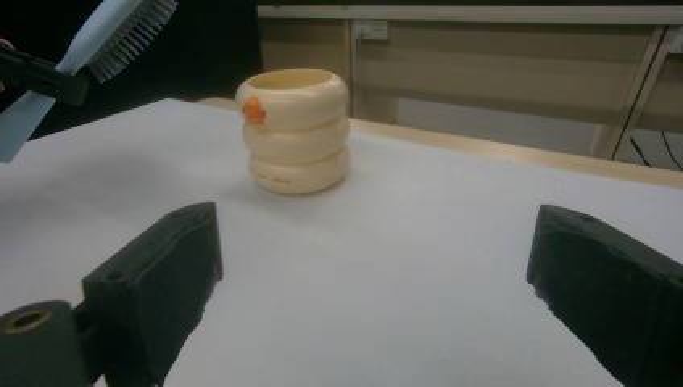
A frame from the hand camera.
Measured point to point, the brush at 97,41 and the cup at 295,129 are 7 inches apart.
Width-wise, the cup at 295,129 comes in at 4 inches.
